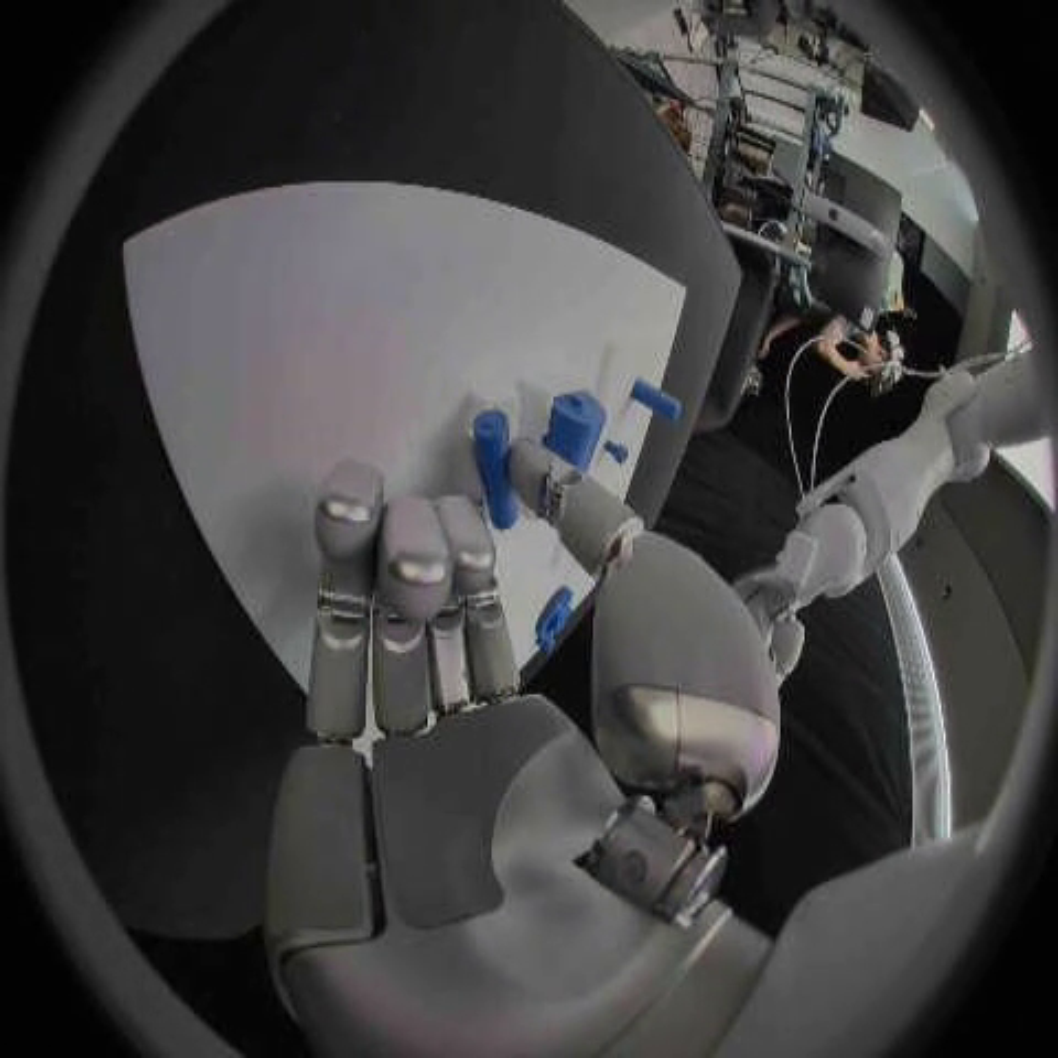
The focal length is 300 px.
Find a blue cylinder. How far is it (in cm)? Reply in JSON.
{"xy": [490, 428], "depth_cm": 12.2}
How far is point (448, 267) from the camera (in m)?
0.089
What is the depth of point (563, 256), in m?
0.123
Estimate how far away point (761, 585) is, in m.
0.343
